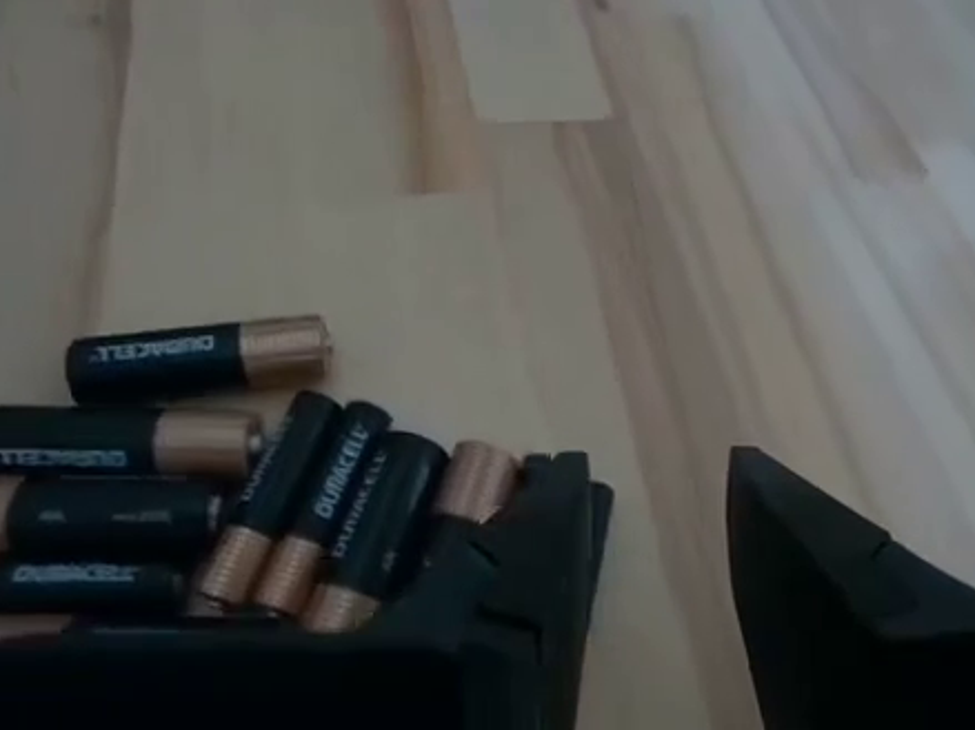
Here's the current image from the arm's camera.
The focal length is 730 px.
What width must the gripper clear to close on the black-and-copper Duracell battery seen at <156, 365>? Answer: Approximately 0.5 in
